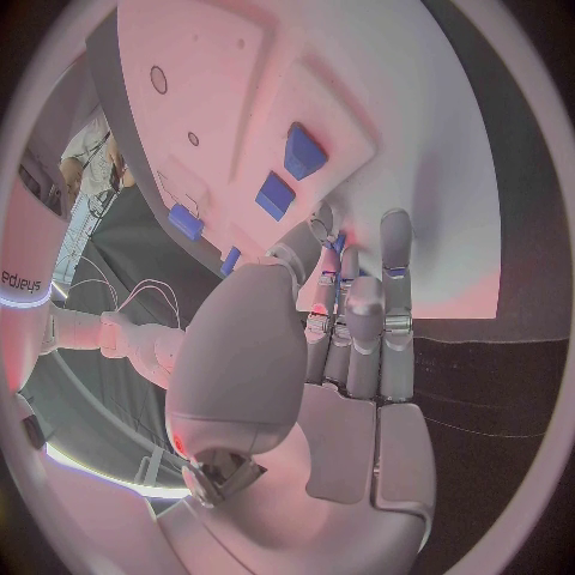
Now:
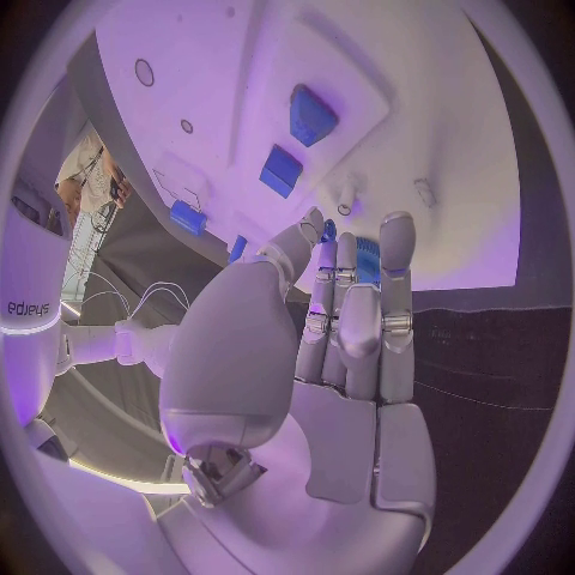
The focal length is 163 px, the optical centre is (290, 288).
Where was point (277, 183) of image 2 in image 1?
[271, 207]
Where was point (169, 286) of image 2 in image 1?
[160, 286]
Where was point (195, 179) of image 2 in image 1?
[197, 187]
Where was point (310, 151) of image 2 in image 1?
[302, 183]
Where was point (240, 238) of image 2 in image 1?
[234, 249]
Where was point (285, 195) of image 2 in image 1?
[278, 219]
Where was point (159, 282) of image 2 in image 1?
[151, 279]
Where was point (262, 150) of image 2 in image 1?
[260, 174]
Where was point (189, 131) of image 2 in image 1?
[195, 143]
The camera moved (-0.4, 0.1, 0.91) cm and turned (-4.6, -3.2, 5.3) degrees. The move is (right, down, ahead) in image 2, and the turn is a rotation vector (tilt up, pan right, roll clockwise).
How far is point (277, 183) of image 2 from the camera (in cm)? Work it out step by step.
Same point in image 1: (271, 207)
Lens distortion: too large to triangulate
Depth: about 9.1 cm
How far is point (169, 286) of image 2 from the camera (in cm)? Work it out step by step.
Same point in image 1: (160, 286)
Lens distortion: too large to triangulate
Depth: about 88.2 cm
